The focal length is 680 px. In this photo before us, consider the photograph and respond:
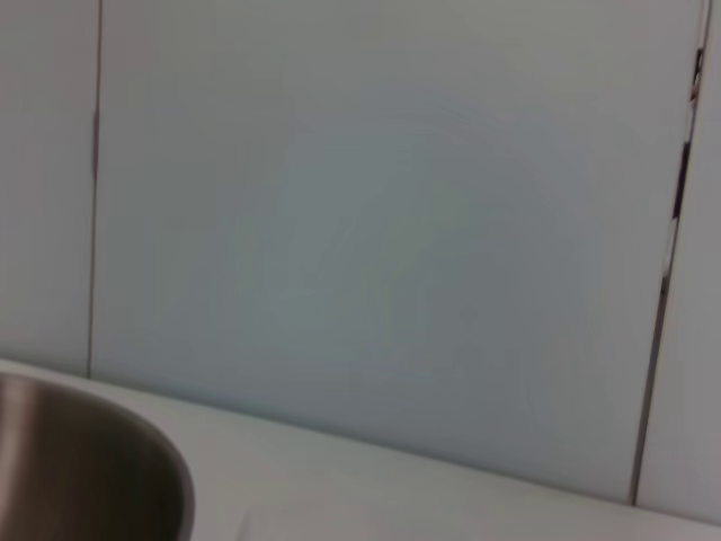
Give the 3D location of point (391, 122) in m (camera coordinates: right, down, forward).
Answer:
(0.014, -0.092, 0.417)

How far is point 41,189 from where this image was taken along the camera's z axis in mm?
535

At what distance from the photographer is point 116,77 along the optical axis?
0.49 metres

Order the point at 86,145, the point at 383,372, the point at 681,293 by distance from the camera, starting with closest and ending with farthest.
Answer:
the point at 681,293
the point at 383,372
the point at 86,145

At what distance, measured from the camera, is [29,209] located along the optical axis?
21.35 inches

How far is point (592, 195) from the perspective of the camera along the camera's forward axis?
37.8 cm

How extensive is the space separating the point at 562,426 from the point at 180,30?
0.36m

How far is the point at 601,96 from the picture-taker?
1.214 feet

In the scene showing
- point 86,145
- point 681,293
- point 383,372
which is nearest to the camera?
point 681,293

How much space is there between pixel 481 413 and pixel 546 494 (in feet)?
0.19

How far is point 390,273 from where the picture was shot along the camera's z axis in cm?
43.1

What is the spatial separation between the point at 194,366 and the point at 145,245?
0.316 ft

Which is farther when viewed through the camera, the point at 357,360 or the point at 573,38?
the point at 357,360

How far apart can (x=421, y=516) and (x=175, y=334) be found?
0.24 m

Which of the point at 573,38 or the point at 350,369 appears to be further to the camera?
the point at 350,369

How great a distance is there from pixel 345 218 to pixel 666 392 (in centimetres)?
21.3

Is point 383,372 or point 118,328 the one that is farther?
point 118,328

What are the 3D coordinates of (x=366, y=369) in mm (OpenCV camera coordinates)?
(-1, 64, 447)

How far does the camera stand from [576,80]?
374 mm

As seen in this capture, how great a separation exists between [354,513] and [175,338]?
213 mm

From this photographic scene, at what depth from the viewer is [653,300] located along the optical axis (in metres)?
0.37

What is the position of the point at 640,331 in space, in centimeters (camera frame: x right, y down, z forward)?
(15.0, 3.3, 37.8)

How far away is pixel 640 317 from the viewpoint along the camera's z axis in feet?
1.24
